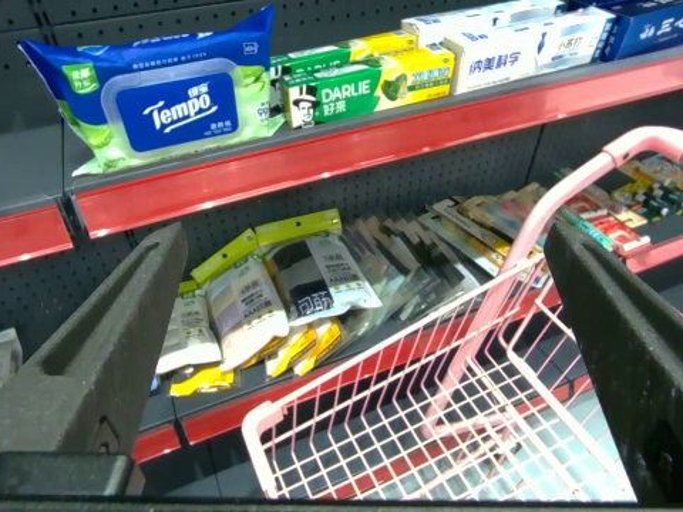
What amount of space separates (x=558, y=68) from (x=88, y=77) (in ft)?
1.830

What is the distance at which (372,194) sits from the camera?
0.938 meters

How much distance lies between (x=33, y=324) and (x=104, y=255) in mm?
180

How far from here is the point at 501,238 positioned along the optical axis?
41.42 inches

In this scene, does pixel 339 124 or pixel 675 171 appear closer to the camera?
pixel 339 124

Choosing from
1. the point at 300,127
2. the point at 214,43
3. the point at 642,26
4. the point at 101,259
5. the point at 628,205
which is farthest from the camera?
the point at 628,205

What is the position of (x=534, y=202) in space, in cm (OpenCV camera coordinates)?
(43.4, -12.1, 105.9)

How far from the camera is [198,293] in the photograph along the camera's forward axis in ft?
2.745

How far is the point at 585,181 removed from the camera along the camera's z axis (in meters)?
0.632

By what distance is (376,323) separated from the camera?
33.23 inches

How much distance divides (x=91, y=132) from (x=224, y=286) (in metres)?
0.457

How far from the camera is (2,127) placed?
48.5 cm

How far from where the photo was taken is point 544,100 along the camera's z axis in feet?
1.898

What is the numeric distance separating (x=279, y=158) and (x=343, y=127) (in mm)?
75

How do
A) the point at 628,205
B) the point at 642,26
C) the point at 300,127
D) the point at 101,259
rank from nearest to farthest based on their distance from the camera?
the point at 300,127, the point at 642,26, the point at 101,259, the point at 628,205

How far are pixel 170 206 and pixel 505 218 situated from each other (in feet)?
2.527

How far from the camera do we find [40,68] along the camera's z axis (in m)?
0.340

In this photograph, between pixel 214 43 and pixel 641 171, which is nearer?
pixel 214 43

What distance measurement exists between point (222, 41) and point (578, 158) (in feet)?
3.330

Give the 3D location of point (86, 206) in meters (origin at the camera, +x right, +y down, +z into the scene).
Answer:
(-0.219, -0.043, 0.396)

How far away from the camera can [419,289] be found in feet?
3.036

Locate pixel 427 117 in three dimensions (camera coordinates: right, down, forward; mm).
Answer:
(95, -152, 513)
